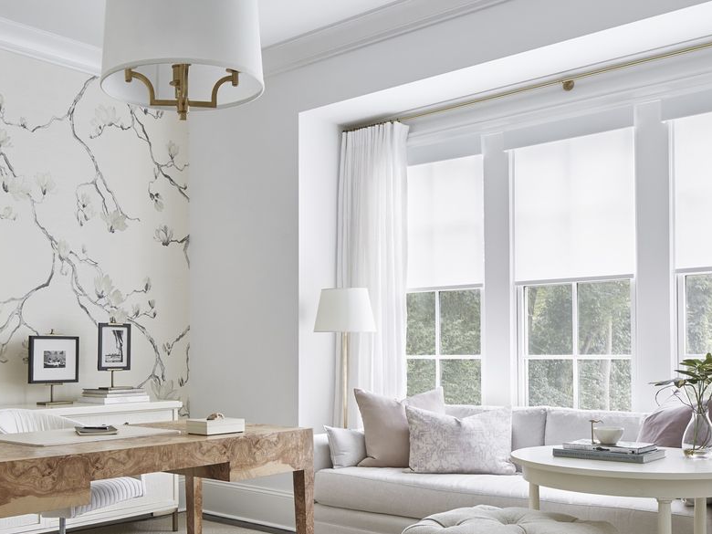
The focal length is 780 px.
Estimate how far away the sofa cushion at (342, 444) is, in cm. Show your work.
Opposite edges: (343, 427), (343, 468)
Actual size ≈ 21.6 cm
Size in pixels = 468 - 427 = 41 px
Distance = focal length × actual size / size in pixels = 780 × 21.6 / 41 = 410.9 cm
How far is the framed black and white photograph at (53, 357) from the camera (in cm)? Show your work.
Opposite edges: (27, 359), (79, 359)
Actual size ≈ 29.9 cm
Size in pixels = 79 - 27 = 52 px
Distance = focal length × actual size / size in pixels = 780 × 29.9 / 52 = 448.5 cm
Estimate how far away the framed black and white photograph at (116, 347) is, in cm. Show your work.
Opposite edges: (114, 323), (114, 371)
Actual size ≈ 29.8 cm
Size in pixels = 371 - 323 = 48 px
Distance = focal length × actual size / size in pixels = 780 × 29.8 / 48 = 484.2 cm
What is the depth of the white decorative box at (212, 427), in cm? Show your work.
Opposite edges: (185, 428), (246, 424)
Actual size ≈ 23.3 cm
Size in pixels = √((246 - 185)² + (428 - 424)²) = 61 px
Distance = focal length × actual size / size in pixels = 780 × 23.3 / 61 = 297.9 cm
